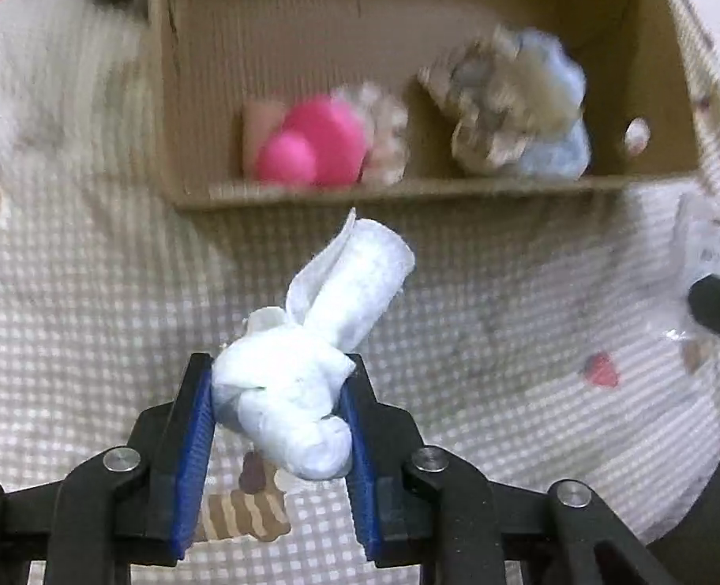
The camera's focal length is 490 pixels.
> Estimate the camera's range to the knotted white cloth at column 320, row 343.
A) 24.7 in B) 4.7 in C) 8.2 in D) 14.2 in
B
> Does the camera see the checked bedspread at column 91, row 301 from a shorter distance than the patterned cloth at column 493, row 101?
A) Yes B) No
A
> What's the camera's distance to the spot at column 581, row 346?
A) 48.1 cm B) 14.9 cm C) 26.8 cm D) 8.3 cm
C
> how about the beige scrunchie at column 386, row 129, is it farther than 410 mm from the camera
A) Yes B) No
B
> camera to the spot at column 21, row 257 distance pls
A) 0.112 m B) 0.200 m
B
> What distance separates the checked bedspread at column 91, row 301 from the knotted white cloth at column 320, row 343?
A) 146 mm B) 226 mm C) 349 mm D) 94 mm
A
